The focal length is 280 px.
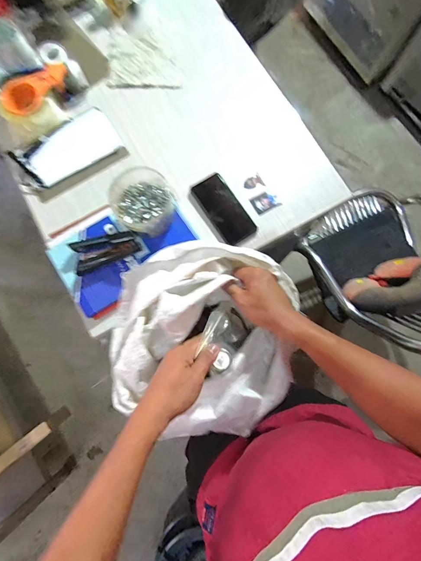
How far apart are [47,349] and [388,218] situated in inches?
68.51

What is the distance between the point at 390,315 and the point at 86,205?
934 mm

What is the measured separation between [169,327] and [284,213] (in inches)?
14.83

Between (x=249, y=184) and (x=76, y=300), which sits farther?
(x=249, y=184)

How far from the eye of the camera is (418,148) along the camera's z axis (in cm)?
158.9

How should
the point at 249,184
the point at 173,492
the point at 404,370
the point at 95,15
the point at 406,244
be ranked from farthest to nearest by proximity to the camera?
the point at 173,492 > the point at 406,244 > the point at 95,15 > the point at 249,184 > the point at 404,370

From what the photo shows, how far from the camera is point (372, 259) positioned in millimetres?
1132

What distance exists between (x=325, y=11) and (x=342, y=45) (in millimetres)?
208

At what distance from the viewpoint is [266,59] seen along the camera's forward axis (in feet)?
6.312

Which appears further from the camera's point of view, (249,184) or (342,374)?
(249,184)

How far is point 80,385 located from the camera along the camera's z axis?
1.503m

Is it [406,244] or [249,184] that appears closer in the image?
[249,184]

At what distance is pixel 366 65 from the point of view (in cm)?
158.8

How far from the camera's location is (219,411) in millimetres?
434

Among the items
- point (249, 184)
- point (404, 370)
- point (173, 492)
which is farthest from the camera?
point (173, 492)

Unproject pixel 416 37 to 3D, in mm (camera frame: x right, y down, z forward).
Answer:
(1008, -1192, 1347)

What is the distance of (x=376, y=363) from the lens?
375 mm

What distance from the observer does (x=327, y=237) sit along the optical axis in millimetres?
1142

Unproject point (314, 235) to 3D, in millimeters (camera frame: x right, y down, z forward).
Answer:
(432, -185, 1147)

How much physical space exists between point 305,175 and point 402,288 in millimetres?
556

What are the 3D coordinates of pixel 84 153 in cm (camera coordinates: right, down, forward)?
(-29.2, -29.6, 65.9)

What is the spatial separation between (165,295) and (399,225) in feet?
3.651

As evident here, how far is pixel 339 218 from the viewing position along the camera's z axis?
1.139 meters
